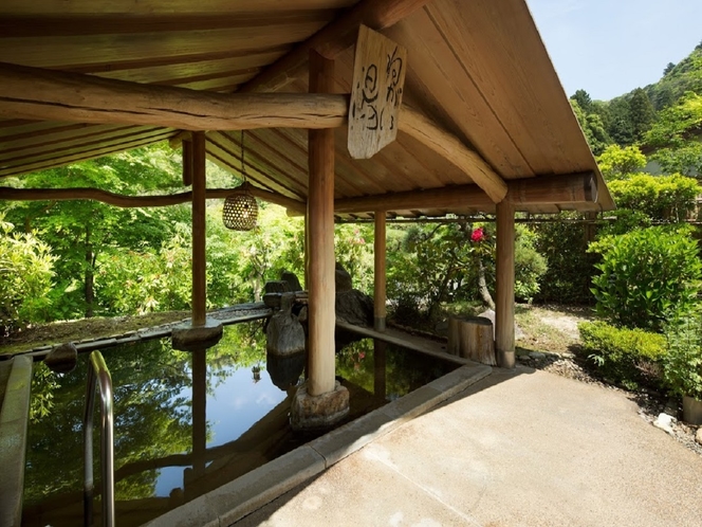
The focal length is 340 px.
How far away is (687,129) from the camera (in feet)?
37.2

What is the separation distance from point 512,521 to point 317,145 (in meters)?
3.04

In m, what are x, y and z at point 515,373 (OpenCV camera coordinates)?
(2.06, 1.37, 4.21)

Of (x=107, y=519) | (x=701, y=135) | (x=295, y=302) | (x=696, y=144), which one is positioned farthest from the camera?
(x=701, y=135)

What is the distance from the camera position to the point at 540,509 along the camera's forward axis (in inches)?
82.4

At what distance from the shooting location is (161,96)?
1.84 meters

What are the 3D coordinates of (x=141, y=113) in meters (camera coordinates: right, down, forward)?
(-1.14, -0.81, 1.83)

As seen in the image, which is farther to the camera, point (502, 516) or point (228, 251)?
point (228, 251)

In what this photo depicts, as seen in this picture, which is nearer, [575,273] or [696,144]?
[575,273]

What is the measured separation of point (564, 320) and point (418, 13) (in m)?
6.39

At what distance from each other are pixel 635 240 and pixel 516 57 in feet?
11.7

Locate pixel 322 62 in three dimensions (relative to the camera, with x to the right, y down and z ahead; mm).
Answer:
(-247, -1770, 2973)

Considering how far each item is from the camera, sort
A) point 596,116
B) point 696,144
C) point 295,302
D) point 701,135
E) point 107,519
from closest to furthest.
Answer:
point 107,519 → point 295,302 → point 696,144 → point 701,135 → point 596,116

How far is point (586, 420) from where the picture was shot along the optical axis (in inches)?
124

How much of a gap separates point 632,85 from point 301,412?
98.2 ft

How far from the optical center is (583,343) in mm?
4926

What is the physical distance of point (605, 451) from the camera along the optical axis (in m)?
2.68

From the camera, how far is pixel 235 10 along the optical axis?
198cm

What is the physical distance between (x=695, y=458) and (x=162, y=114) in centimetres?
444

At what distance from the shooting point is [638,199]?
7285 millimetres

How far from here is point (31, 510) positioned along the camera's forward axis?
215cm

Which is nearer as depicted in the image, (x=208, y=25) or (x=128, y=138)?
(x=208, y=25)

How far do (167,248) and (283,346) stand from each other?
5623 mm
